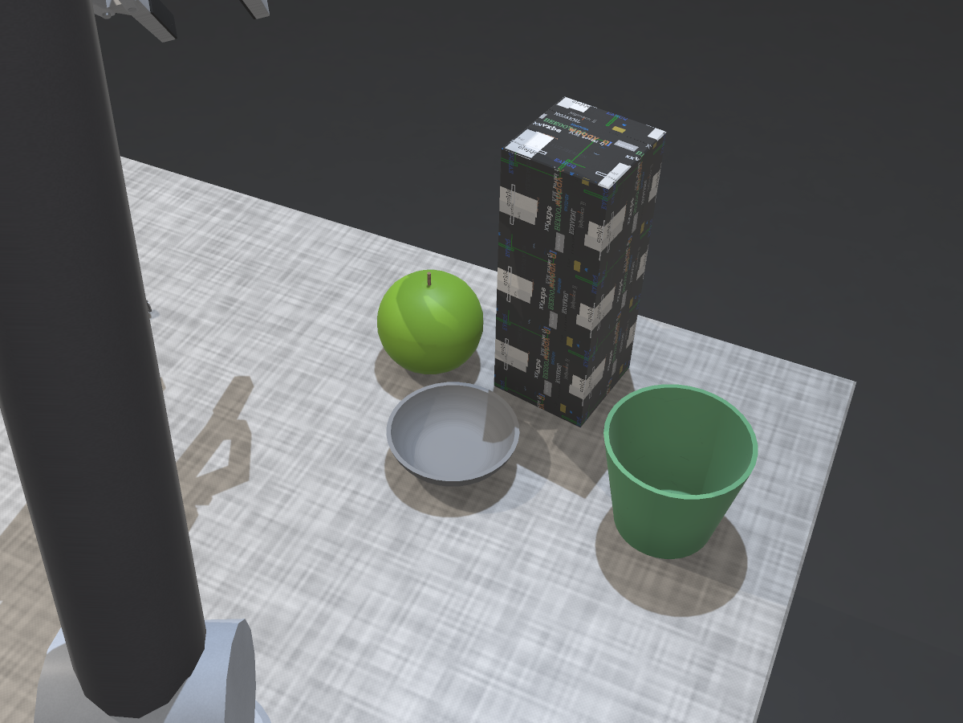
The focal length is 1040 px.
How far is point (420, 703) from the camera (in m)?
0.57
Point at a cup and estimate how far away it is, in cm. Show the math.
Position in the image: (676, 460)
Opposite edges: (673, 384), (694, 552)
Size in the image = √((694 - 673)² + (552 - 384)²) = 169 px
Physical size ≈ 10.4 cm
Distance = focal length × physical size / size in the image = 1040 × 10.4 / 169 = 64.0 cm
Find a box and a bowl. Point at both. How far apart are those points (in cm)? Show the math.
Box: pixel (572, 255), depth ≈ 62.9 cm
Bowl: pixel (453, 433), depth ≈ 71.2 cm
Difference in the image plane ≈ 13.6 cm
Depth difference = 71.2 - 62.9 = 8.3 cm
Straight-line distance = √(difference in the image plane² + depth difference²) = √(13.6² + 8.3²) = 15.9 cm
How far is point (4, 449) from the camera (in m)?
0.70
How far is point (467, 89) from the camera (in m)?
2.38
